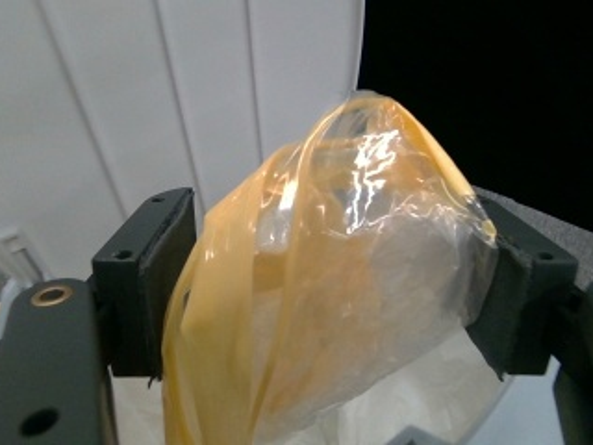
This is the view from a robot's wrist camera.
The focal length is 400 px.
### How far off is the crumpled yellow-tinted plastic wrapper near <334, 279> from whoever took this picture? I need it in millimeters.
Approximately 80 mm.

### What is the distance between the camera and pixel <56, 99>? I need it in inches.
It's about 4.9 in away.

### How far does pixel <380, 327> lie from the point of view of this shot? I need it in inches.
3.4 in, roughly.

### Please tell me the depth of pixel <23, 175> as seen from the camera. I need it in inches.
It's roughly 5.1 in from the lens.

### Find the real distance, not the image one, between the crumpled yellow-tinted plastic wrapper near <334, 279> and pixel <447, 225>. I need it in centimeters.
About 2.6 cm apart.

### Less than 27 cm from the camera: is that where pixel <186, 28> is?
yes

